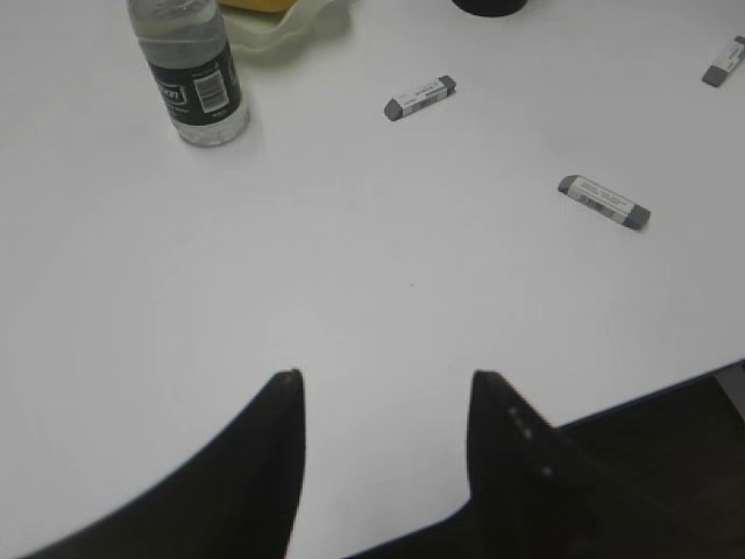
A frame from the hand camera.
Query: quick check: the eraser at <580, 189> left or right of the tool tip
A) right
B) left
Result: A)
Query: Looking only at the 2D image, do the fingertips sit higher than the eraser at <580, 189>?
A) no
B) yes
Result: A)
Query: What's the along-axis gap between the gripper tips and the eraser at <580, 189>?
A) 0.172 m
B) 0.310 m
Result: B)
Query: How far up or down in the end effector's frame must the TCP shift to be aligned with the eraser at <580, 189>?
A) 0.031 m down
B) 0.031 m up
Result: A)
